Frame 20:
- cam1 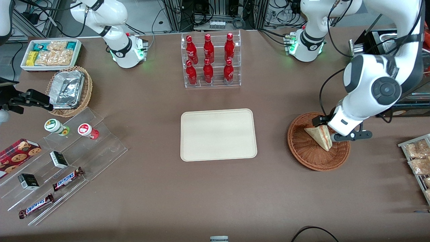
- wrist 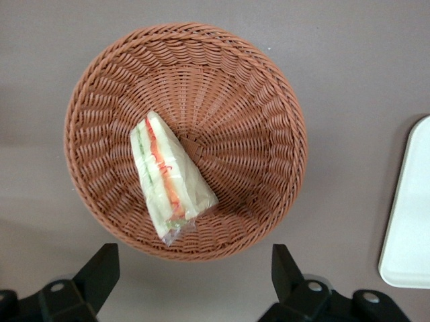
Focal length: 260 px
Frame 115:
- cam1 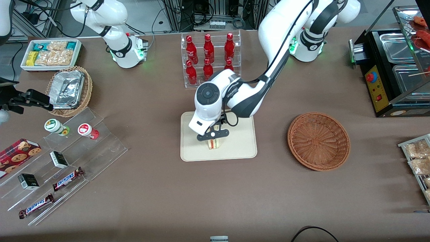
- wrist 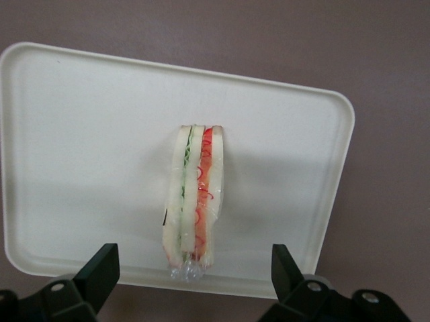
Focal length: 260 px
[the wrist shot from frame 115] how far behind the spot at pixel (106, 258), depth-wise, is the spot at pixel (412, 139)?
6.7 in
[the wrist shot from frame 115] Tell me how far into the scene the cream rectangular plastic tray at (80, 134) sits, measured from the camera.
11.3 in
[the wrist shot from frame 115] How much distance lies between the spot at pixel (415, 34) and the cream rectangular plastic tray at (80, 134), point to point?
14.8 in
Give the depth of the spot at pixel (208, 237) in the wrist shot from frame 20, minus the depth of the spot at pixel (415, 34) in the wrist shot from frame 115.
3.5 in
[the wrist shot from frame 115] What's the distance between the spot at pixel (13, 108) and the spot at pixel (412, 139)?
17.6 in
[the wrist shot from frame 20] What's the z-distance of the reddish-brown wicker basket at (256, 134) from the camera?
13.4 in
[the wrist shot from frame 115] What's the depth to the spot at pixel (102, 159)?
11.6 in
